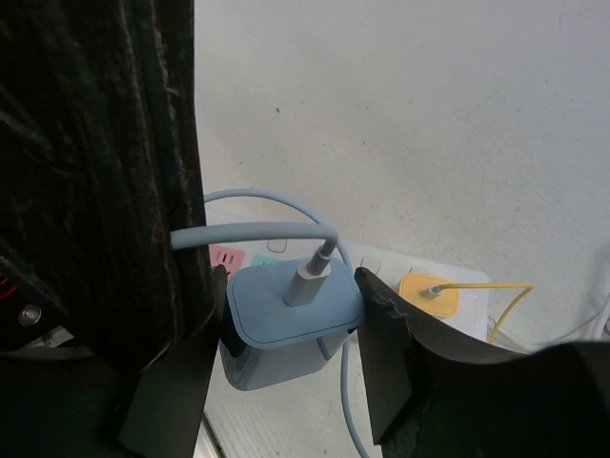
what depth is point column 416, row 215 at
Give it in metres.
About 0.373 metres
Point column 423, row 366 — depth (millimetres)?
About 66 millimetres
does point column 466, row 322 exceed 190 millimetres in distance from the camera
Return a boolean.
True
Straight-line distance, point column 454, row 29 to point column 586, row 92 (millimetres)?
About 173 millimetres
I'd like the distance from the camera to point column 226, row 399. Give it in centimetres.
About 31.1 centimetres
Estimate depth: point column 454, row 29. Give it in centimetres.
About 47.2 centimetres
